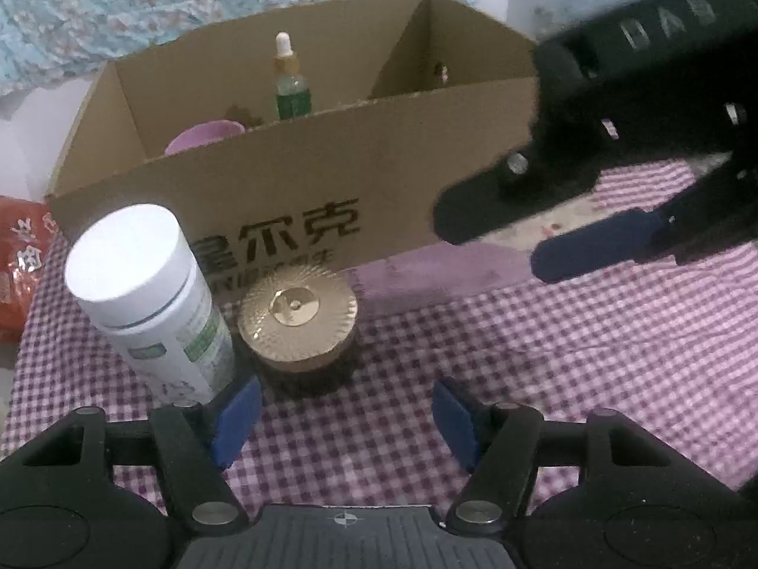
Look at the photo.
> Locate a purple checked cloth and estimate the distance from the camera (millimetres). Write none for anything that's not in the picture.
[583, 352], 232 millimetres
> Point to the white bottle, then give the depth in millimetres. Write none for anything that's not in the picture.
[150, 299], 153 millimetres
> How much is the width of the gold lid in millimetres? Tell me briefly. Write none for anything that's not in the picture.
Best guess: 57 millimetres.
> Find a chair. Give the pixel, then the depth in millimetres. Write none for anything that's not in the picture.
none
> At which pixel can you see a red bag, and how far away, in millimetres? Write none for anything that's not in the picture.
[2, 263], 593 millimetres
